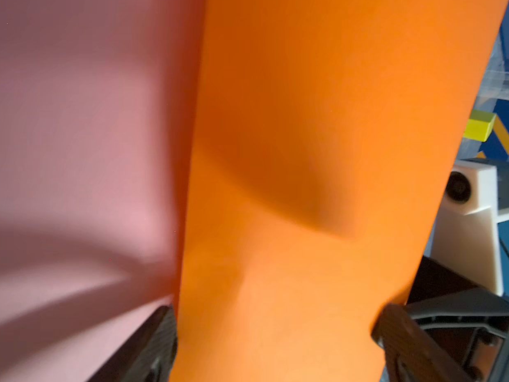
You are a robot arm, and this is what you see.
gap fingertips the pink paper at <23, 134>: 8.8 centimetres
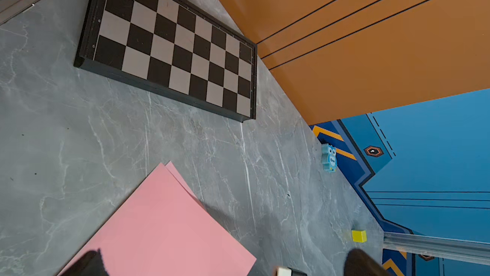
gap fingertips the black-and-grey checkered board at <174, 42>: 35.9 centimetres
